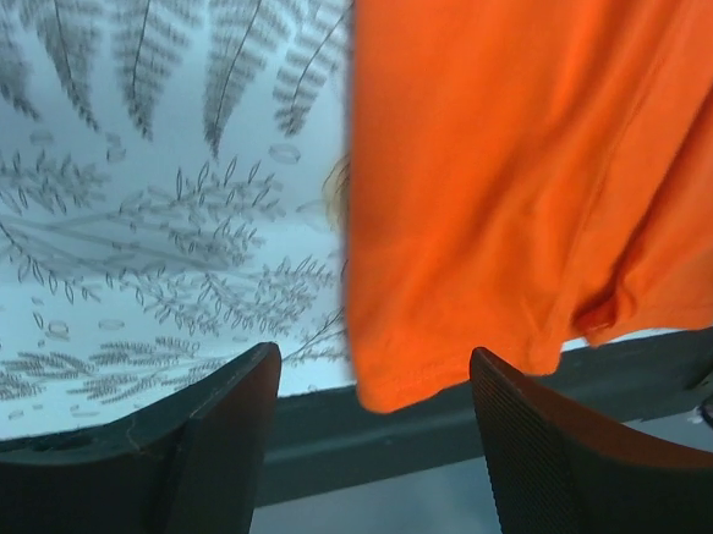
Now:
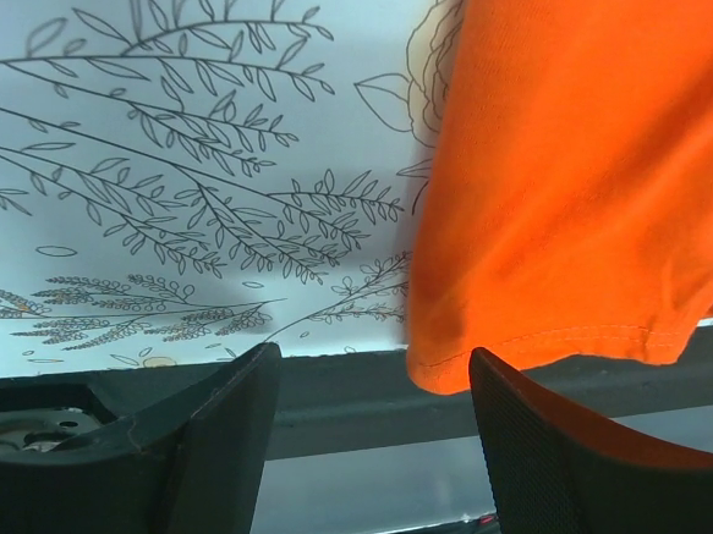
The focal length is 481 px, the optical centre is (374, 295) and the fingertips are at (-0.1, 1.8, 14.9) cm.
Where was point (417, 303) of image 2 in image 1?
[355, 343]
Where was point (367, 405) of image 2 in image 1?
[332, 442]
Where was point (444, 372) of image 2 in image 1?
[383, 396]
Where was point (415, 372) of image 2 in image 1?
[365, 397]
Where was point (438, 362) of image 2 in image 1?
[377, 388]
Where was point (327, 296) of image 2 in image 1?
[291, 344]
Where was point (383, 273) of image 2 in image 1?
[329, 323]
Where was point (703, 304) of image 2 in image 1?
[560, 325]
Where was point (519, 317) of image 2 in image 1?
[431, 348]
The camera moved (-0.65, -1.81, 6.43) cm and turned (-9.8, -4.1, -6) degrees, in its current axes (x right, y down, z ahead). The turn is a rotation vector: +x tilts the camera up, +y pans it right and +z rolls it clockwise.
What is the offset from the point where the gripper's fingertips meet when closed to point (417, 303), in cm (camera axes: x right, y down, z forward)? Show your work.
In image 1: (355, 343)
Lens distortion: small
Without the rotation = (355, 343) rotated by (9.8, 4.1, 6) degrees = (389, 260)
Shift in y = 260 - 303 = -43 px
Pixels from centre = 260 - 295 = -35 px
Depth = (focal length × move down - pixels from centre × move ahead) / shift = (481 × (-1.81) - (-35) × 6.43) / (-43) = (-870.61 - (-225.05)) / (-43) = -645.56 / (-43) = 15.0 cm
Right of the camera = (x - centre x) × depth / focal length = (417 - 374) × 15.0 / 481 = 1.3 cm
Down from the camera = (y - centre y) × depth / focal length = (303 - 295) × 15.0 / 481 = 0.2 cm
From the fingertips = (right, down, depth) - fingertips = (1.3, 0.2, 15.0) - (-0.1, 1.8, 14.9) = (1.4, -1.6, 0.1) cm
Between the fingers? maybe
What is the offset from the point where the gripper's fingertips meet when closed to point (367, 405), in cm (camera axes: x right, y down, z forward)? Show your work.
In image 1: (332, 442)
Lens distortion: small
Without the rotation = (332, 442) rotated by (9.8, 4.1, 6) degrees = (357, 352)
Shift in y = 352 - 405 = -53 px
Pixels from centre = 352 - 295 = 57 px
Depth = (focal length × move down - pixels from centre × move ahead) / shift = (481 × (-1.81) - 57 × 6.43) / (-53) = (-870.61 - 366.51) / (-53) = -1237.12 / (-53) = 23.3 cm
Right of the camera = (x - centre x) × depth / focal length = (367 - 374) × 23.3 / 481 = -0.3 cm
Down from the camera = (y - centre y) × depth / focal length = (405 - 295) × 23.3 / 481 = 5.3 cm
From the fingertips = (right, down, depth) - fingertips = (-0.3, 5.3, 23.3) - (-0.1, 1.8, 14.9) = (-0.2, 3.5, 8.4) cm
Between the fingers? no
